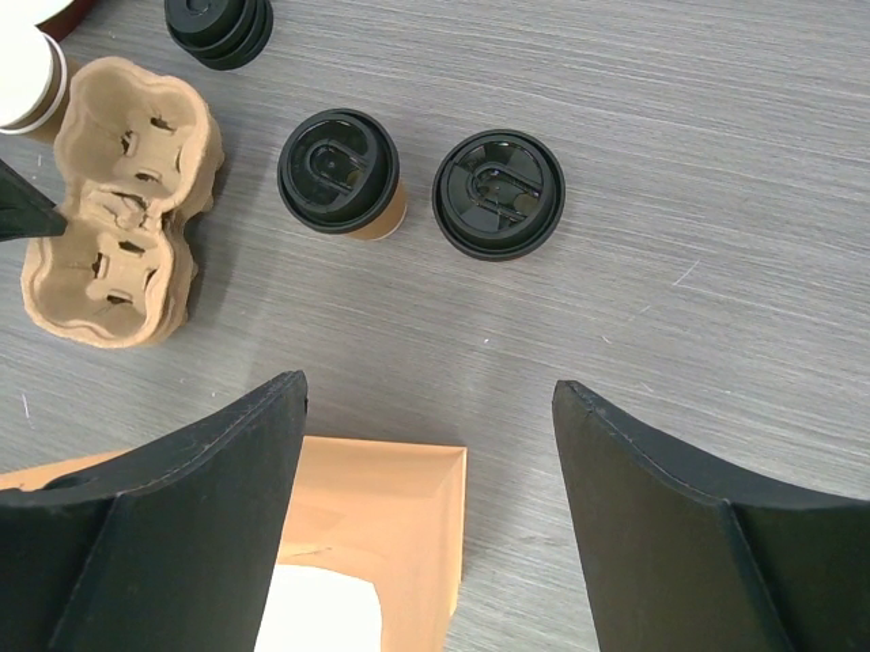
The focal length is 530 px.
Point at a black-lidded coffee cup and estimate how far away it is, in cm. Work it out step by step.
Position in the image: (499, 182)
Edge pixels: (498, 131), (498, 260)
Apparent span = 260 - 131 = 129 px
Real span ≈ 8.5 cm
Distance = focal length · real span / apparent span = 530 · 8.5 / 129 = 34.9 cm
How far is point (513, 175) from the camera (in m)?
0.343
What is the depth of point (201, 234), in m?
0.494
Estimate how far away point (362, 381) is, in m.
0.457
